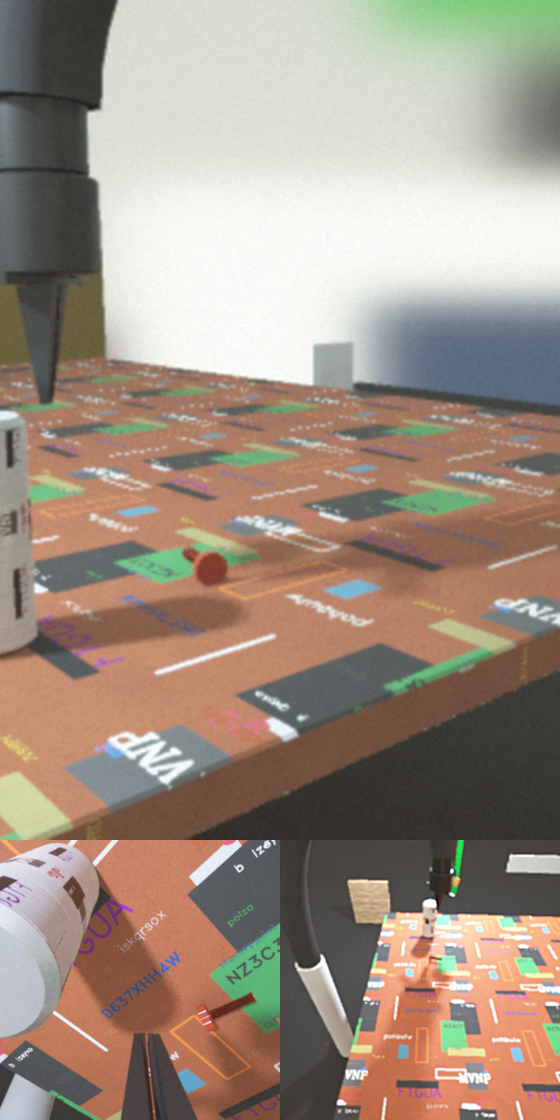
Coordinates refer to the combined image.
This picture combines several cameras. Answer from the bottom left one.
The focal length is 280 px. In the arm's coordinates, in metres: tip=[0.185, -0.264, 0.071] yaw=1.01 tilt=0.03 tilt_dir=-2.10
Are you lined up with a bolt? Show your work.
Bolt: at (221, 1011)
Spot straight below the gripper: (137, 913)
Gap right in the picture ≈ 0.075 m
Gap up in the picture ≈ -0.077 m
Picture right, in the arm's axes = (cos(yaw), sin(yaw)) = (cos(1.01), sin(1.01)) = (0.532, 0.847)
Picture up, in the arm's axes = (-sin(yaw), cos(yaw)) = (-0.847, 0.532)
Move = gap right * picture right + gap up * picture up = 0.075 * (0.532, 0.847) + (-0.077) * (-0.847, 0.532) = (0.105, 0.023) m
New position = tip + move = (0.185, -0.264) + (0.105, 0.023) = (0.290, -0.241) m
Length of the move = sqrt(0.105^2 + 0.023^2) = 0.107 m
Lined up (within 0.02 m)? 0.107 >= 0.02, so no
